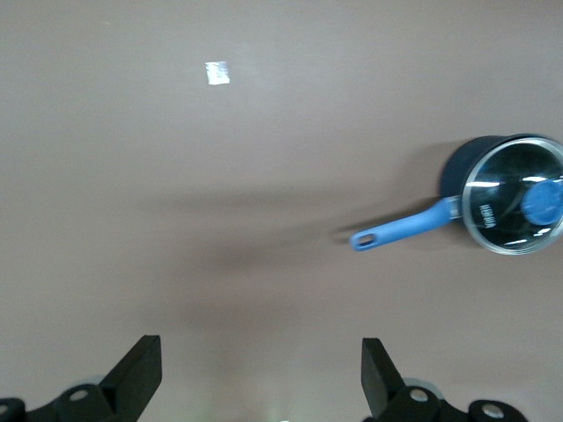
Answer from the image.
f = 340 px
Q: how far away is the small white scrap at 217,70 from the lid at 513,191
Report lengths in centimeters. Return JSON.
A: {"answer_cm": 46.7}
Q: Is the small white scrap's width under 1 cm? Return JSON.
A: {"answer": false}
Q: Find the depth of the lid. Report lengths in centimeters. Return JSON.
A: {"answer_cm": 49.5}
